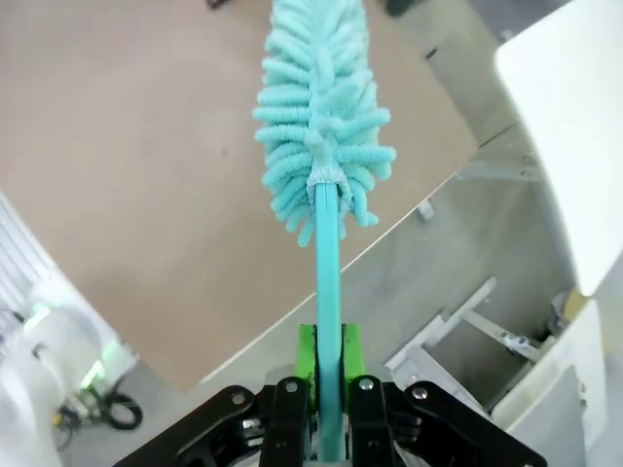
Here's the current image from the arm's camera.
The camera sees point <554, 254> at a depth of 168.9 centimeters.
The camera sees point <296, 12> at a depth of 15.8 centimeters.
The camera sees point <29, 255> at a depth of 50.4 centimeters.
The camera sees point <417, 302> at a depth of 153.6 centimeters.
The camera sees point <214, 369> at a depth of 47.8 centimeters.
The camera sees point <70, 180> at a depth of 38.8 centimeters.
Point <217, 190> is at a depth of 43.3 centimeters.
